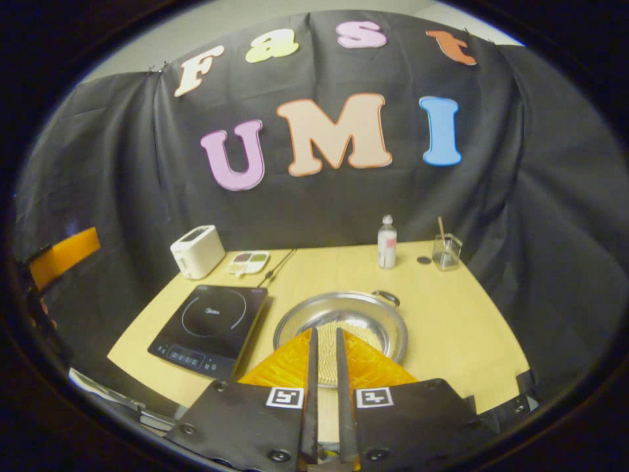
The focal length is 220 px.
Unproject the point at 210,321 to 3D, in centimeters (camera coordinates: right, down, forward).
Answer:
(-27.4, 24.8, 45.8)

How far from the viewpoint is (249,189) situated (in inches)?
30.35

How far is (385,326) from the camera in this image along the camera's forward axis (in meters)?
0.411

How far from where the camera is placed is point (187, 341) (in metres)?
0.385

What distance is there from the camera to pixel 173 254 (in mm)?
680

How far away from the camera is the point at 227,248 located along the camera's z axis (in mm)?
925

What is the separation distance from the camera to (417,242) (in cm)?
80.4

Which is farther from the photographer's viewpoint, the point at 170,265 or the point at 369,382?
the point at 170,265

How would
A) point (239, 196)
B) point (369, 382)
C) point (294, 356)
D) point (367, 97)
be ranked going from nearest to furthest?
point (369, 382) < point (294, 356) < point (367, 97) < point (239, 196)

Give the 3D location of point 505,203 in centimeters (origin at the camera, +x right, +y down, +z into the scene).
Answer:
(82.2, -17.0, 61.9)

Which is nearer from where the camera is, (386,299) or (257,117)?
(386,299)

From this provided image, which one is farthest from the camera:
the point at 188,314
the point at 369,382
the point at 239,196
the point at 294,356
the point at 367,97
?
the point at 239,196

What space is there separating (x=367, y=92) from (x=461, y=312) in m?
0.827

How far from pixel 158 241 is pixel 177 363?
763mm

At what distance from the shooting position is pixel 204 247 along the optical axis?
75.6 centimetres

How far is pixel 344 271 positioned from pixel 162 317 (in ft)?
2.228

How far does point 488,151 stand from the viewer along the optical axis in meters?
0.531

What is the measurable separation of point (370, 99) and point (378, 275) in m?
0.684

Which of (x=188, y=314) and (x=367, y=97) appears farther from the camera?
(x=367, y=97)

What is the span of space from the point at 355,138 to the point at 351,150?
0.050m

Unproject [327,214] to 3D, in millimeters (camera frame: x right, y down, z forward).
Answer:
(50, -94, 790)

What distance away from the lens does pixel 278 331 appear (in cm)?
40.4

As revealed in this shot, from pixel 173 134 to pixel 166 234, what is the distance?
0.555 m
